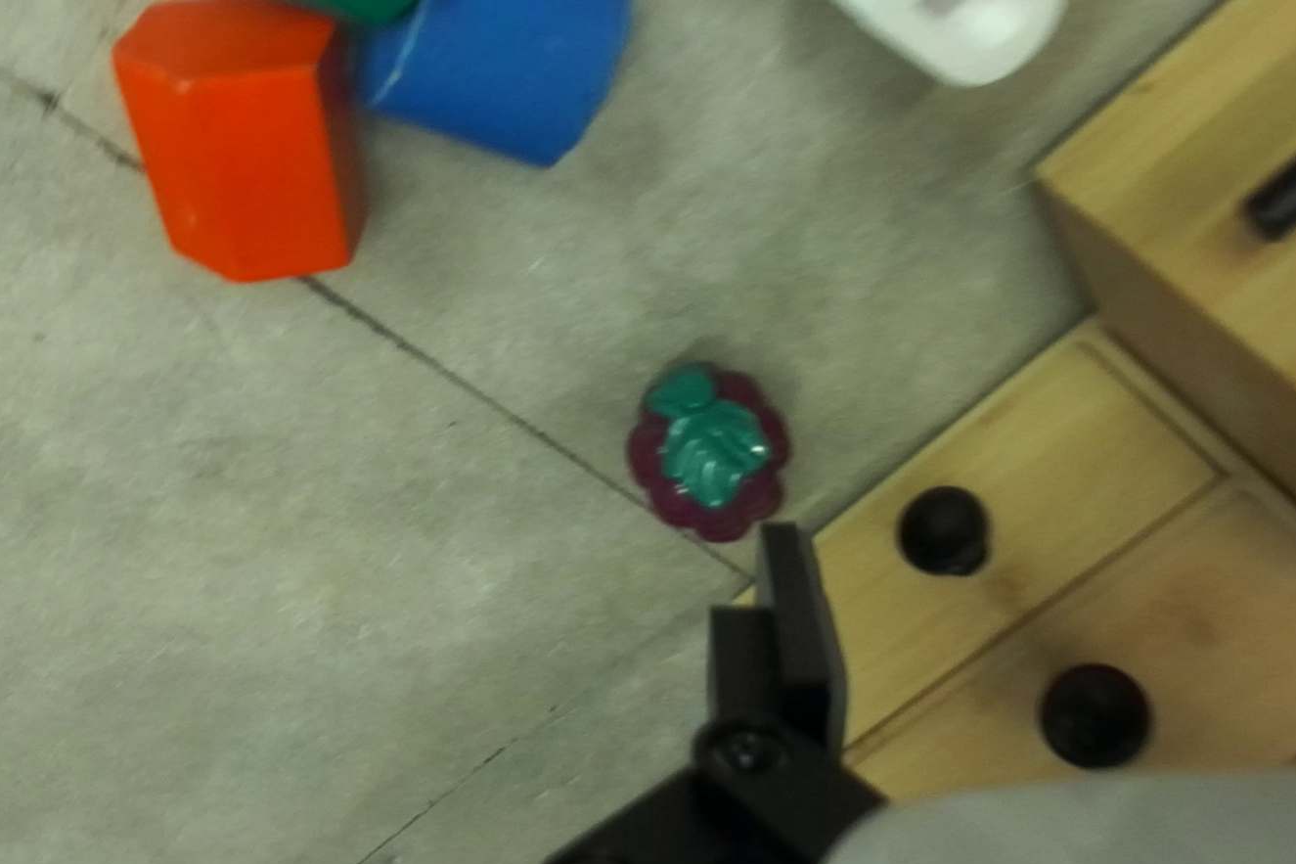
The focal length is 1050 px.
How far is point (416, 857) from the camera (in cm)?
46.4
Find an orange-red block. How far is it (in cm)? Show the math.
Pixel: (233, 64)
Opposite edges: (140, 149), (353, 123)
Span in the image = sqrt((353 - 140)^2 + (149 - 123)^2) = 215 px
True span: about 3.8 cm
Depth = focal length * true span / span in the image = 1050 * 3.8 / 215 = 18.6 cm
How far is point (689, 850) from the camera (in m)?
0.102
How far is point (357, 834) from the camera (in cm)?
43.1
